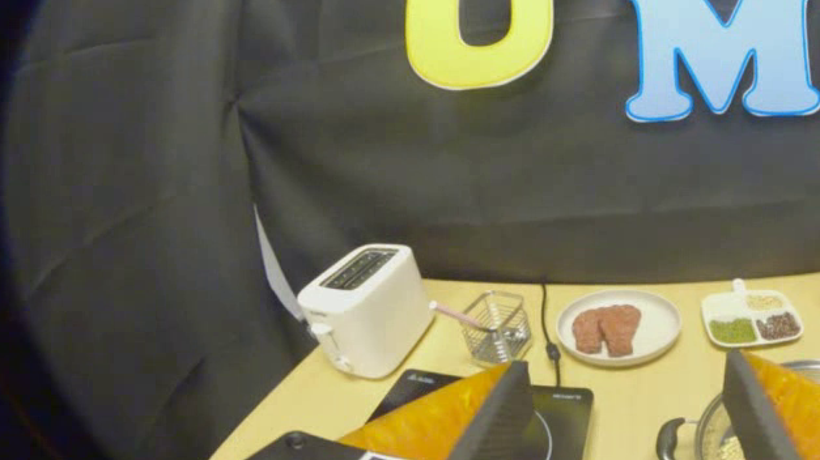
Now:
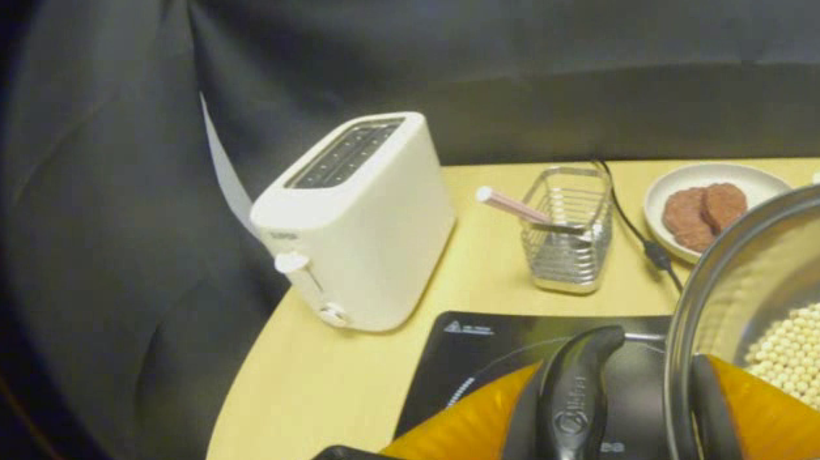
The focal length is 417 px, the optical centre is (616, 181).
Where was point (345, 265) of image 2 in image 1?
[355, 336]
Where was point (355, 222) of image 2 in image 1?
[363, 311]
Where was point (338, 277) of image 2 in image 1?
[349, 342]
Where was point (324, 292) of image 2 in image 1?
[339, 349]
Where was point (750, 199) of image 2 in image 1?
[643, 317]
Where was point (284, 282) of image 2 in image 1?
[313, 341]
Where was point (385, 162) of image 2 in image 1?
[384, 277]
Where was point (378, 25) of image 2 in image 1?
[385, 174]
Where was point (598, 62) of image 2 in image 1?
[535, 210]
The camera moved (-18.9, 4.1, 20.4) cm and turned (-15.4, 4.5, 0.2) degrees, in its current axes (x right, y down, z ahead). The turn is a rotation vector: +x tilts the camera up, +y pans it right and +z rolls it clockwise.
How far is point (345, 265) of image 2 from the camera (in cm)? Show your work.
In image 1: (355, 336)
Lens distortion: too large to triangulate
Estimated depth ~ 28.7 cm
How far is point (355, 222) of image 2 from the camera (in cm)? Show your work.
In image 1: (363, 311)
Lens distortion: too large to triangulate
Estimated depth ~ 28.6 cm
